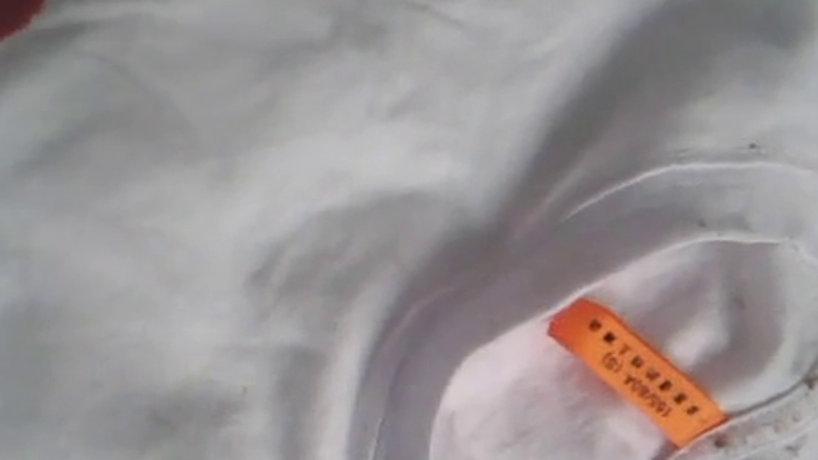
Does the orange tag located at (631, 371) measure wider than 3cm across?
No
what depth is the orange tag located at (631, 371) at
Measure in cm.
It's roughly 20.8cm from the lens.
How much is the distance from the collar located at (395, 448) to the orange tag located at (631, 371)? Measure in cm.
It's about 5.8cm.
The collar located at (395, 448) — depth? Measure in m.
Depth: 0.196m.
